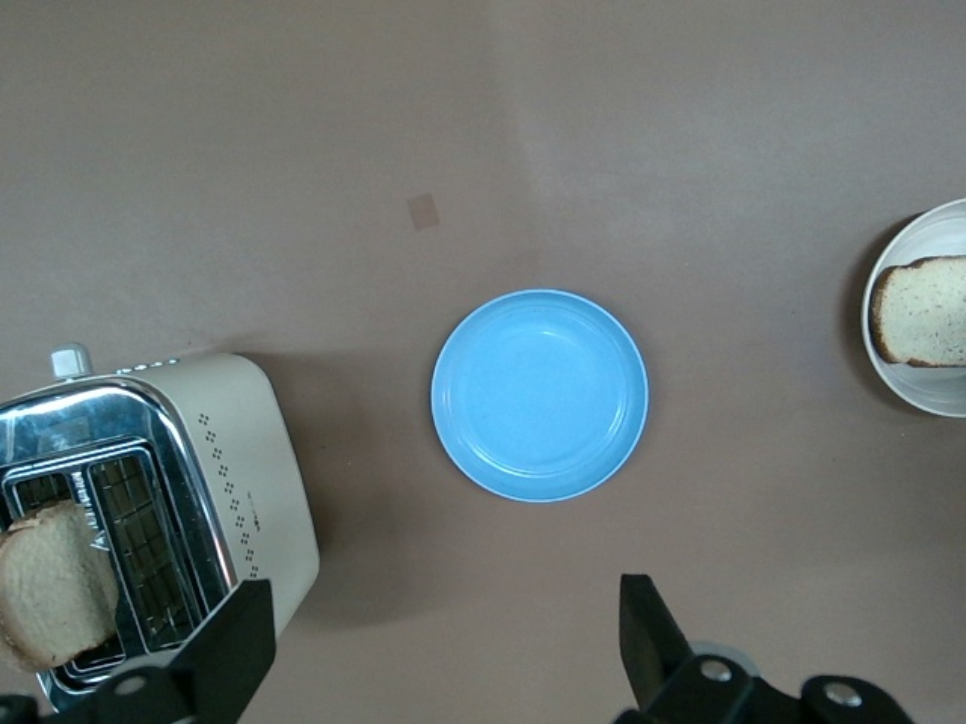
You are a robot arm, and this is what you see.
Prompt: With pixel columns counted from the left edge, is the centre column minus the toaster's column negative or positive?
A. negative
B. positive
Response: B. positive

Prompt: Swiping the toaster away from the gripper: left or right, from the camera's view?
A. right
B. left
Response: B. left

